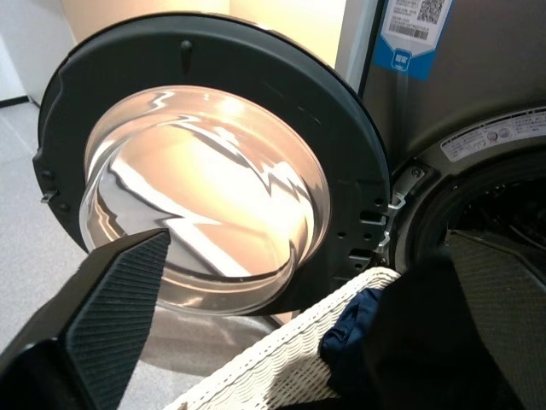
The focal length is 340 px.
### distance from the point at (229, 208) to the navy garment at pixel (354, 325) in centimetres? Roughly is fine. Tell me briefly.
Roughly 20 cm in a straight line.

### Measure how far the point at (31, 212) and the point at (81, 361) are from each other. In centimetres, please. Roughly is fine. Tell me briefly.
About 117 cm, straight-line.

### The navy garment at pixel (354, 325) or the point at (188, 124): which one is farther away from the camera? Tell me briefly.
It would be the navy garment at pixel (354, 325).

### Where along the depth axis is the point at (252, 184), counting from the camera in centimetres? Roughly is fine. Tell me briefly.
Somewhere near 33 cm.

